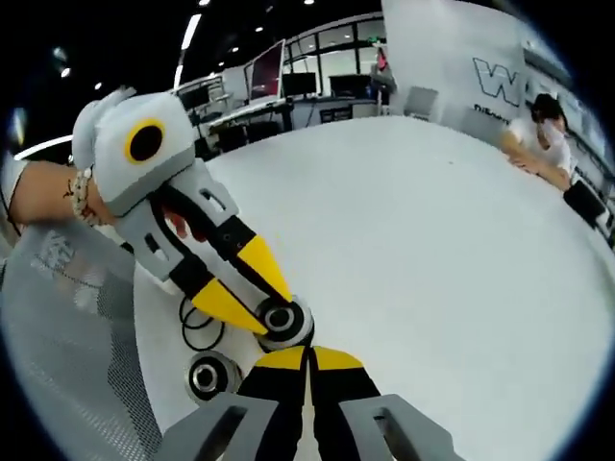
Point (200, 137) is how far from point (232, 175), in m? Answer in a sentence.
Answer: The 3D distance between point (232, 175) and point (200, 137) comes to 3.606 metres.
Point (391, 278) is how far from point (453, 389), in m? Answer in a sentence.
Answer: The 3D distance between point (453, 389) and point (391, 278) comes to 0.106 metres.
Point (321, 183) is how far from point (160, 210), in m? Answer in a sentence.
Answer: The 3D distance between point (160, 210) and point (321, 183) comes to 0.222 metres.
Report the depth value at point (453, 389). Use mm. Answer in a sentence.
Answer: From the lens, point (453, 389) is about 83 millimetres away.
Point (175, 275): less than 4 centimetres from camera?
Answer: No
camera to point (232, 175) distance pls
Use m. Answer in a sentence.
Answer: Measured from the camera, point (232, 175) is 0.364 metres away.
